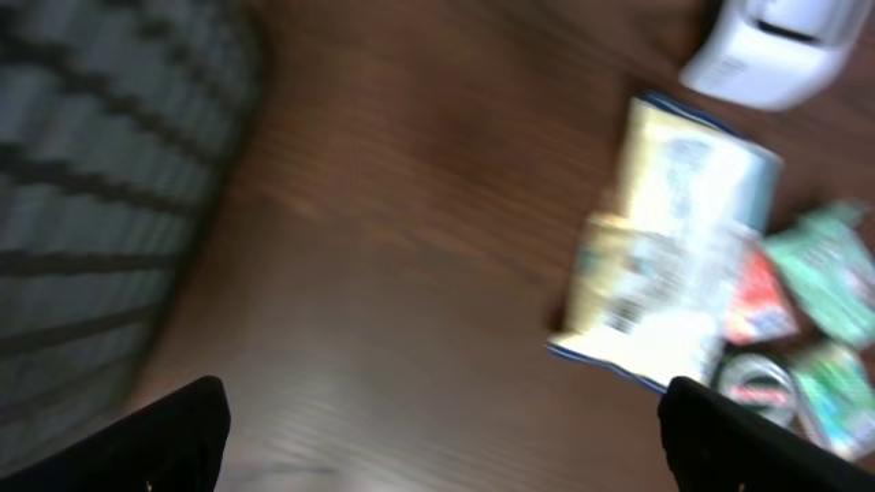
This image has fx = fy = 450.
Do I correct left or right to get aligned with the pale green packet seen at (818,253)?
right

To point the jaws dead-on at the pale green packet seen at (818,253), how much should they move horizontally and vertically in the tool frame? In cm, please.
right by 29.1, down by 8.1

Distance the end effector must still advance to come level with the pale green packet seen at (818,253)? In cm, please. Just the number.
23.2

